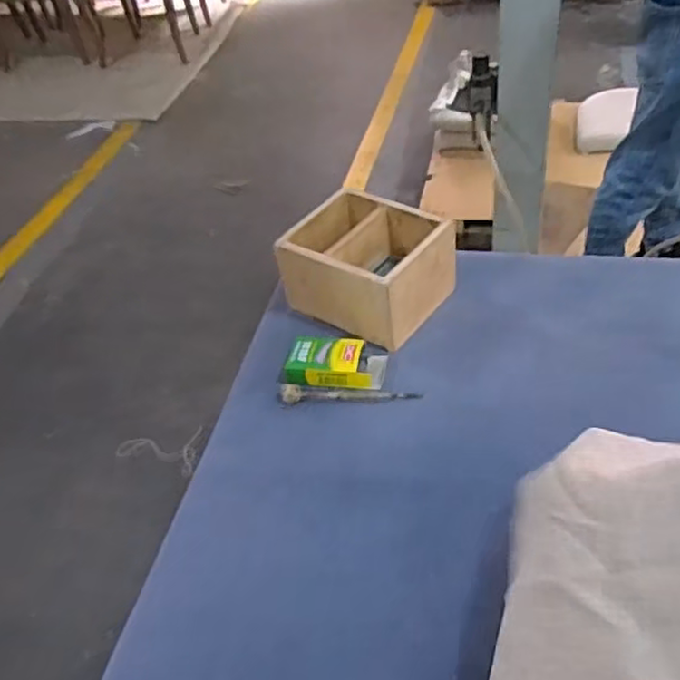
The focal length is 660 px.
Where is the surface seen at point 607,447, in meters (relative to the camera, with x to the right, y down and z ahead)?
(0.274, 0.111, 0.648)

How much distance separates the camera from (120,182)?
8.934ft

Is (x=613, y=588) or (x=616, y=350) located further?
(x=616, y=350)

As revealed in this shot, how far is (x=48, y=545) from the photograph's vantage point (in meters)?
1.884

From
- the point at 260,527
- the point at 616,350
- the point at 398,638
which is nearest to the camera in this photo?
the point at 398,638

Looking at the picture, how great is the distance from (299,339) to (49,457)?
1.337 metres

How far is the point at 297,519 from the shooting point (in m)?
0.846

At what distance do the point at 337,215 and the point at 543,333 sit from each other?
38.7 centimetres

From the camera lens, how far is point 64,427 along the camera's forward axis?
2.103m

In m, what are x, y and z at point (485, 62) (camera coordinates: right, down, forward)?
(0.311, -0.574, 1.425)

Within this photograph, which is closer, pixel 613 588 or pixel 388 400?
pixel 613 588

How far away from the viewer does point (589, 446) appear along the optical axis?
66.6cm

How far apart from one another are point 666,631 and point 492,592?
0.914ft

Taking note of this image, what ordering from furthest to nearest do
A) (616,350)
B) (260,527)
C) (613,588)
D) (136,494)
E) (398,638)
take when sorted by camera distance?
1. (136,494)
2. (616,350)
3. (260,527)
4. (398,638)
5. (613,588)

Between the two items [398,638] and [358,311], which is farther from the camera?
[358,311]

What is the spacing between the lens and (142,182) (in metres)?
2.759

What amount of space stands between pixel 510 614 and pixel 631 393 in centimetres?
41.0

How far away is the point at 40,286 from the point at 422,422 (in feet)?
6.662

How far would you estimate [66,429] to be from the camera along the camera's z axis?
2.102 metres

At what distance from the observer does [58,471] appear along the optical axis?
2.022 meters

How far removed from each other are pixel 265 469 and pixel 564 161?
2.194m

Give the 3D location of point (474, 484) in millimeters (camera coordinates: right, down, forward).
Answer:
(176, 188, 830)

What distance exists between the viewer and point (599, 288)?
104.3 centimetres
